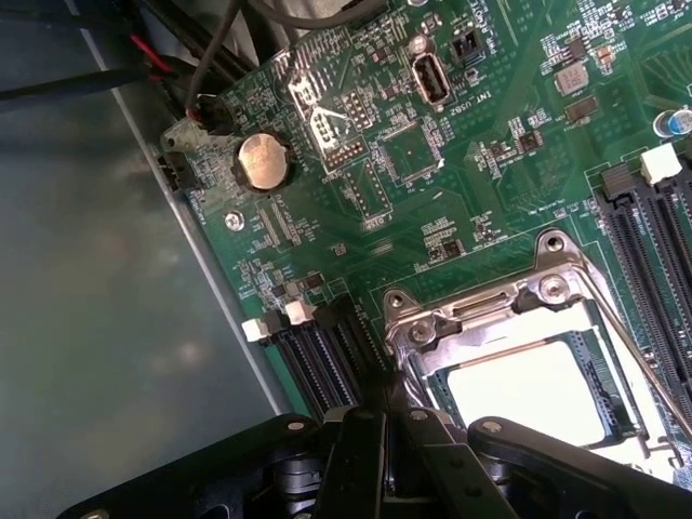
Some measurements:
the spot at (422,174) to the socket seen at (541,378) dist: 7.8 centimetres.
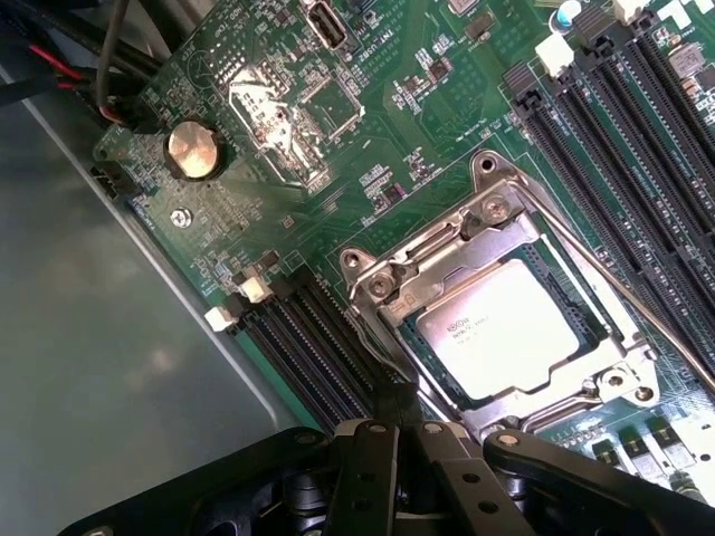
the spot at (43,452) to the cover seen at (479,251) dist: 13.2 centimetres.
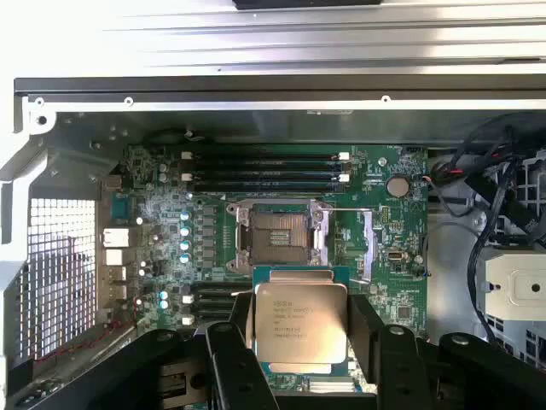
the cpu seen at (299,321) to the spot at (166,231) dist: 22.7 centimetres.
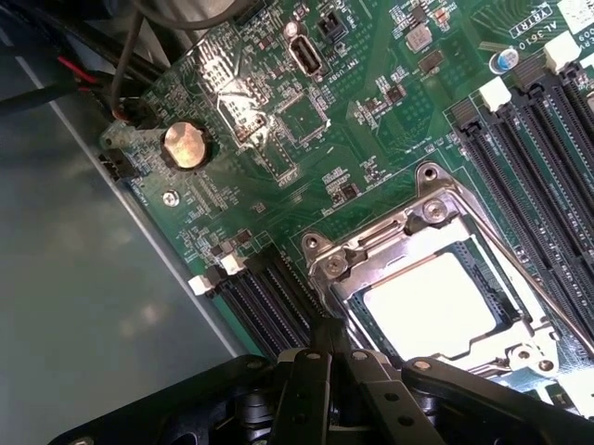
the thin metal lever rod seen at (533,283) to the coin battery seen at (184,146) dist: 14.7 centimetres.
